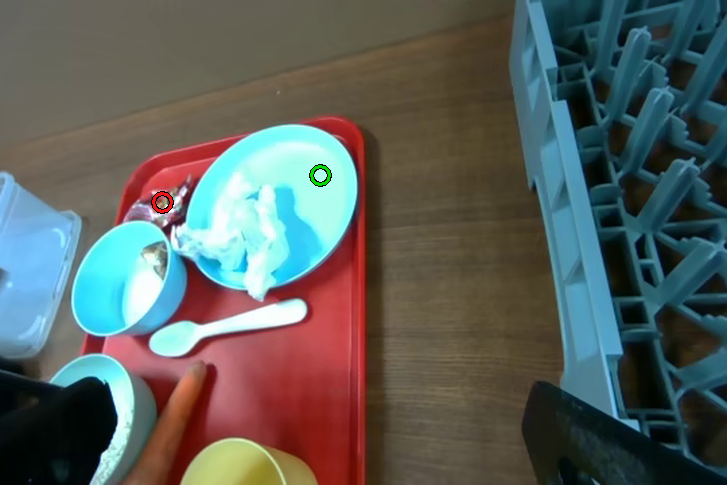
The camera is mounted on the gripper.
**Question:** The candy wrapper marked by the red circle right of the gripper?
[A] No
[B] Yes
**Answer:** [A]

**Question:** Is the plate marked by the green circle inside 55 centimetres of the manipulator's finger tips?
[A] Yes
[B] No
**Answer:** [A]

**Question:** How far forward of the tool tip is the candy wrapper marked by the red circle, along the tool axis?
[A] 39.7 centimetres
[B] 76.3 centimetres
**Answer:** [A]

